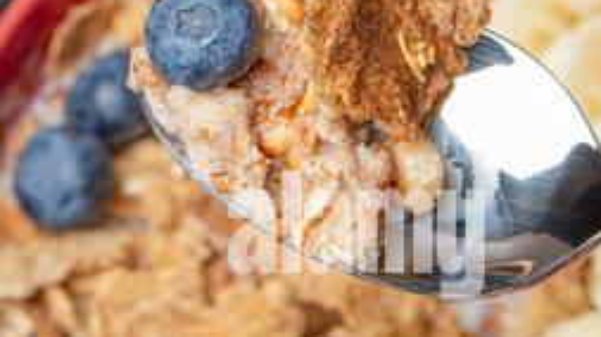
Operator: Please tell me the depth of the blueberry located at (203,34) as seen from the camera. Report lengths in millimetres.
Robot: About 346 millimetres from the camera.
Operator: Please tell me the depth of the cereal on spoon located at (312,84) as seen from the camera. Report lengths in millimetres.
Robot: About 356 millimetres from the camera.
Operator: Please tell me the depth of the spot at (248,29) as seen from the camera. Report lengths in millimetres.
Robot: About 351 millimetres from the camera.
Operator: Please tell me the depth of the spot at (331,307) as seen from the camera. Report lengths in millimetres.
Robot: About 426 millimetres from the camera.
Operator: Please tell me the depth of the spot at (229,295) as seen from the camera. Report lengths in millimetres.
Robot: About 425 millimetres from the camera.
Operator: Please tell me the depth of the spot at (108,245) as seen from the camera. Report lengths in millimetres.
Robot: About 431 millimetres from the camera.
